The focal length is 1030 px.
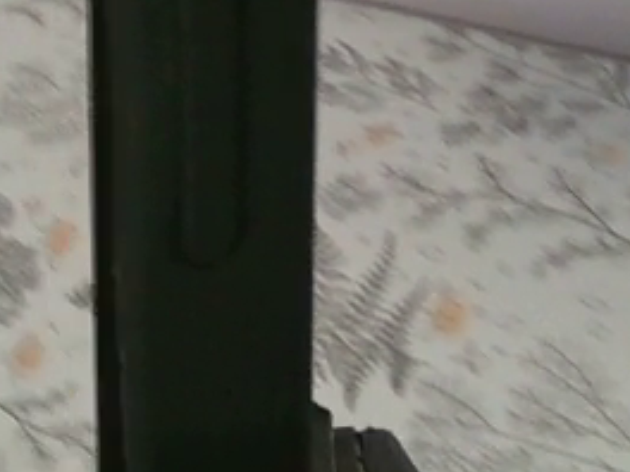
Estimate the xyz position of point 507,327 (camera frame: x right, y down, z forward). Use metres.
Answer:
(0.072, 0.034, 0.400)

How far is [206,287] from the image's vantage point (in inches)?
2.31

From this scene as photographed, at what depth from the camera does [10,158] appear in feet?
1.659

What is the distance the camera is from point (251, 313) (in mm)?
60

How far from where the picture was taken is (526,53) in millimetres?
465

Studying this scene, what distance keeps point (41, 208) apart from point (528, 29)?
0.244 m

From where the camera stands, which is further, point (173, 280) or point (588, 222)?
point (588, 222)

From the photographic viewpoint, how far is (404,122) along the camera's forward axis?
0.461m

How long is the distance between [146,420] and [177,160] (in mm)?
16

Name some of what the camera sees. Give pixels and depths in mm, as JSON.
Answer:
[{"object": "case", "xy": [204, 27], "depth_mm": 53}]

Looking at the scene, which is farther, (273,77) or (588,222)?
(588,222)

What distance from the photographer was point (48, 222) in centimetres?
47.7

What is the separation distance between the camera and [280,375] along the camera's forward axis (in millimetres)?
63

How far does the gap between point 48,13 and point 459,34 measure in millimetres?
232

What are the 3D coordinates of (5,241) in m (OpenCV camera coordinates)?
(-0.146, 0.002, 0.478)

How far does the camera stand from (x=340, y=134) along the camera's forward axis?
0.465 m
